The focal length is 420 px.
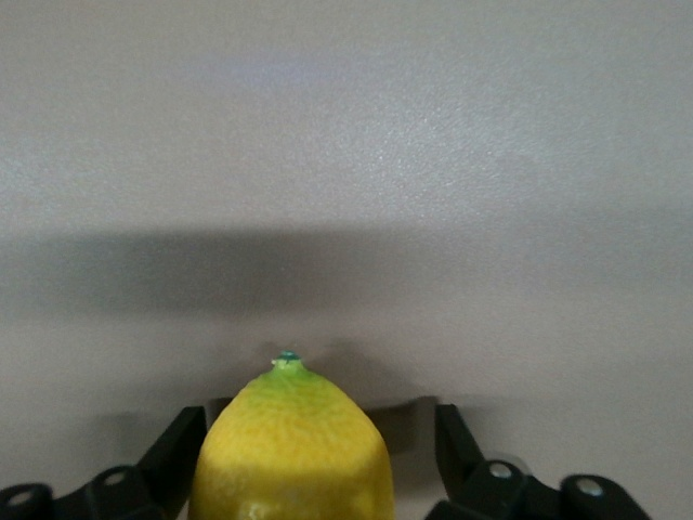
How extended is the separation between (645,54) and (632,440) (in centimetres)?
13.6

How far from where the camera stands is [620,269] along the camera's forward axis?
146 millimetres

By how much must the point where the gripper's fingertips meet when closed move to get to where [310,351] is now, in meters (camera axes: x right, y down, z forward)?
(-0.003, -0.028, -0.015)

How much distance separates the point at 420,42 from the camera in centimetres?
13.7

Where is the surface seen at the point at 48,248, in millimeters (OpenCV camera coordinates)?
(-104, -5, 143)

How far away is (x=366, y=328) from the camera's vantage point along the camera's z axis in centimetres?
14.8

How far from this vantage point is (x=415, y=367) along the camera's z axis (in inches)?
5.89

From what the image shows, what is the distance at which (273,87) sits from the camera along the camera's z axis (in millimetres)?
138

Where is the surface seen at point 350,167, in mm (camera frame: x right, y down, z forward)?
(0, -32, 141)

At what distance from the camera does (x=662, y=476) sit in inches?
6.12

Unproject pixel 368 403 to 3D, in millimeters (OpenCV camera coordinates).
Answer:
(7, 51, 151)

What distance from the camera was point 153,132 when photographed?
139mm

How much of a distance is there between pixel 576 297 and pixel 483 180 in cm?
5.3

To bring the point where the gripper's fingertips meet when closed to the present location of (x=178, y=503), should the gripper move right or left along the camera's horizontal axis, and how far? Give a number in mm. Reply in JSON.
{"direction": "left", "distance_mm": 40}

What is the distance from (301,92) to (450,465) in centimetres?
12.8

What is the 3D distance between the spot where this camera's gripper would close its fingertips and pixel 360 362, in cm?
3.2

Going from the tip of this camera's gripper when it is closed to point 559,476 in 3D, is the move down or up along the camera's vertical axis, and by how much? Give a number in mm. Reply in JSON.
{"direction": "down", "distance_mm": 20}

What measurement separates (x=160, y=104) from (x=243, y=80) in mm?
29

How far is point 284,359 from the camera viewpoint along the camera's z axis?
134mm

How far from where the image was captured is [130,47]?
0.136m

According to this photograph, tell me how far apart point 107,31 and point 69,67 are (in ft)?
0.057
